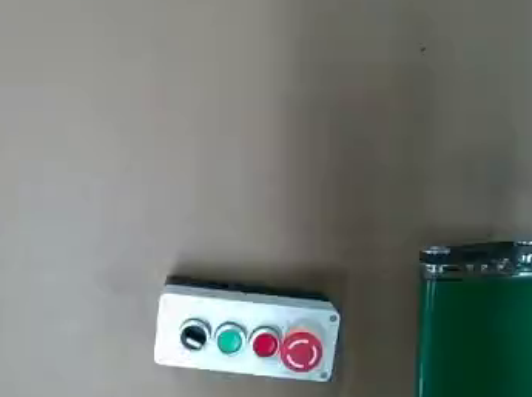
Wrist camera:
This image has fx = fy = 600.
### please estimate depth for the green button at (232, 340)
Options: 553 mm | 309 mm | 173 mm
553 mm

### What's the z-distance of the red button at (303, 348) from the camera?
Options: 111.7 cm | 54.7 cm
54.7 cm

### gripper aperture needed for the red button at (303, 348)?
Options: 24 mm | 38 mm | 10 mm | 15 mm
38 mm

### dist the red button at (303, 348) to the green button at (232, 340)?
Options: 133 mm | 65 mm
65 mm

